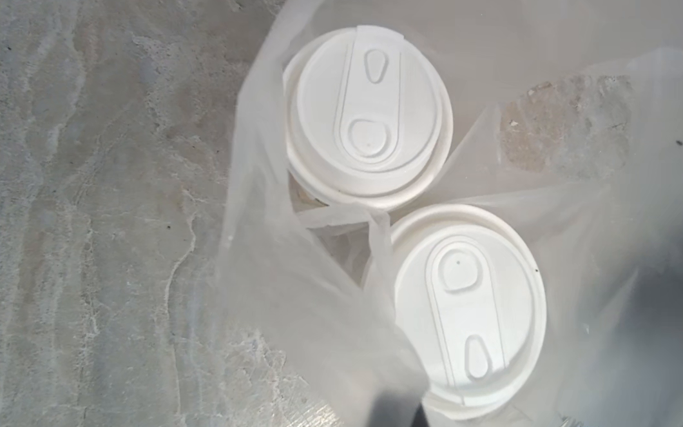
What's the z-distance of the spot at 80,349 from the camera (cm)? It's 34.1 centimetres away.
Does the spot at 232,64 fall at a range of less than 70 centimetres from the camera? yes
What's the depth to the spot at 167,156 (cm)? Depth: 35.9 centimetres.
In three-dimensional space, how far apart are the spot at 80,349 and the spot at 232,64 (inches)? roughly 8.8 inches
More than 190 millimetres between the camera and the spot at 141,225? yes
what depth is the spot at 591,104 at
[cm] 45.1 centimetres from the camera.
